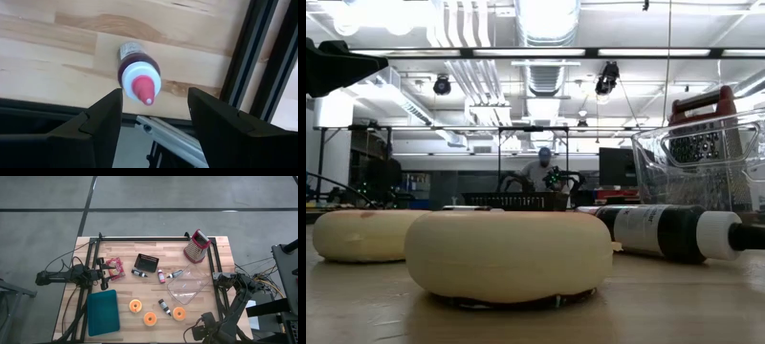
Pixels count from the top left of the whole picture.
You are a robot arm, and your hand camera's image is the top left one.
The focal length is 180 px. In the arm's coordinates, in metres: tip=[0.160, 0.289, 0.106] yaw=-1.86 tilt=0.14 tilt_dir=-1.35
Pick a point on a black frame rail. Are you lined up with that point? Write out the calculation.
Black frame rail: pixel (254, 51)
Spot straight below the gripper: (139, 54)
Offset right in the picture ~ 0.142 m
Offset up in the picture ~ 0.004 m
Picture right, in the arm's axes = (cos(yaw), sin(yaw)) = (cos(-1.86), sin(-1.86)) = (-0.285, -0.958)
Picture up, in the arm's axes = (-sin(yaw), cos(yaw)) = (0.958, -0.285)
Move = offset right * picture right + offset up * picture up = 0.142 * (-0.285, -0.958) + 0.004 * (0.958, -0.285) = (-0.037, -0.137) m
Target = tip + move = (0.160, 0.289) + (-0.037, -0.137) = (0.123, 0.152) m
Distance to move = sqrt((-0.037)**2 + (-0.137)**2) = 0.142 m
Lined up (within 0.02 m)? 0.142 >= 0.02, so no
